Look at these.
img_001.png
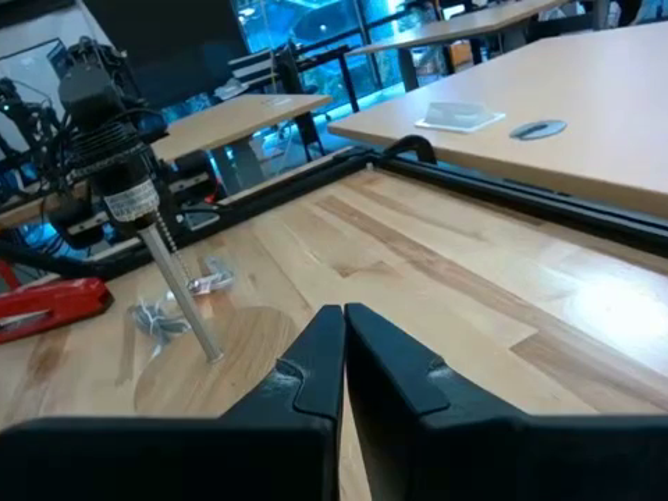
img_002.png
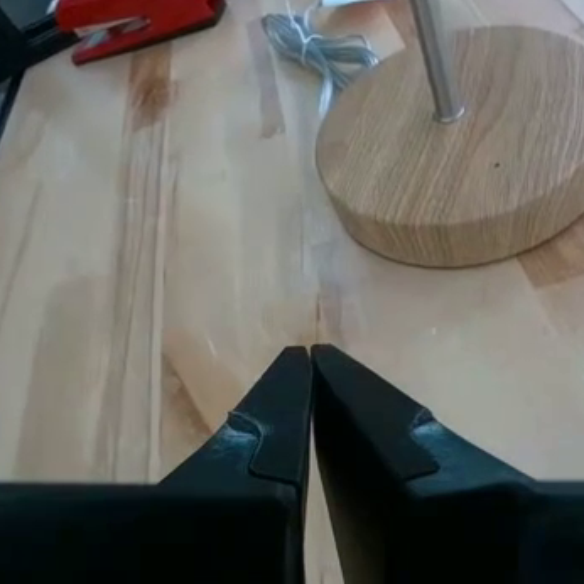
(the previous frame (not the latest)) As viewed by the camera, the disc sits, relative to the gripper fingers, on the left.
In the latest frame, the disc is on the right.
